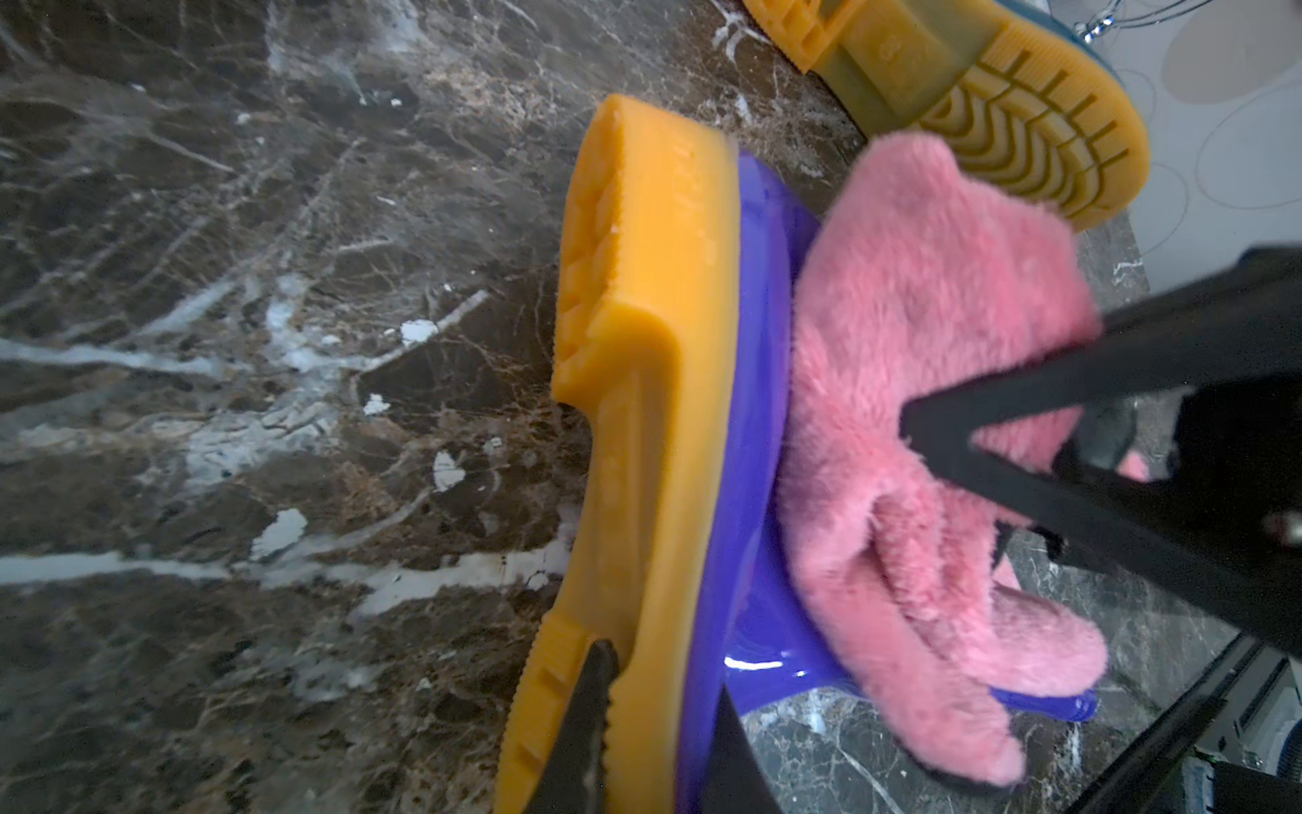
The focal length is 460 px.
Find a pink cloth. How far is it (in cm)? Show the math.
Pixel: (942, 289)
Endpoints: (934, 137), (946, 771)
Apparent size = √((946 - 934)² + (771 - 137)²) = 634 px
True size ≈ 15.4 cm
Depth = focal length · true size / apparent size = 460 · 15.4 / 634 = 11.2 cm
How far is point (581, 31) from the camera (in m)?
0.183
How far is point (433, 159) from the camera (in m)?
0.145
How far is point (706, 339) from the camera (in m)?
0.084
